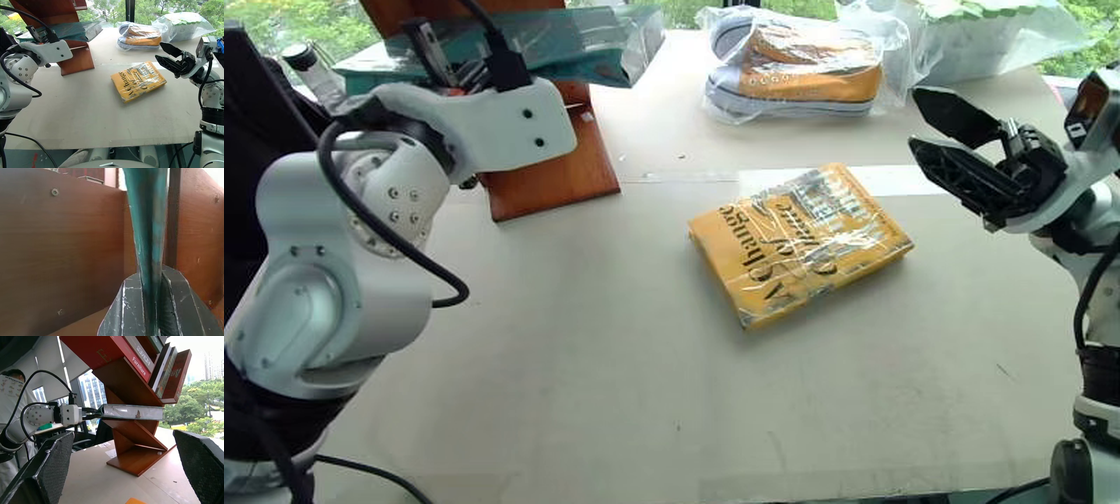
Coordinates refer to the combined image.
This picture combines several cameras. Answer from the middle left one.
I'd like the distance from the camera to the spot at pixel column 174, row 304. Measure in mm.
Close to 66 mm.
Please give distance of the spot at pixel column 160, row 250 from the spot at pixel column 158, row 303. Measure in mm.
Approximately 20 mm.
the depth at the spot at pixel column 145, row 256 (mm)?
Maybe 73 mm.
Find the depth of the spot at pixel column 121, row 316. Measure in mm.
I'd estimate 67 mm.
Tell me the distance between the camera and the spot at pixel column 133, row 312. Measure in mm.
Roughly 67 mm.
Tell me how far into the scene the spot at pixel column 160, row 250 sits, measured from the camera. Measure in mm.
Maybe 73 mm.
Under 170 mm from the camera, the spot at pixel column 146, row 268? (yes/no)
yes
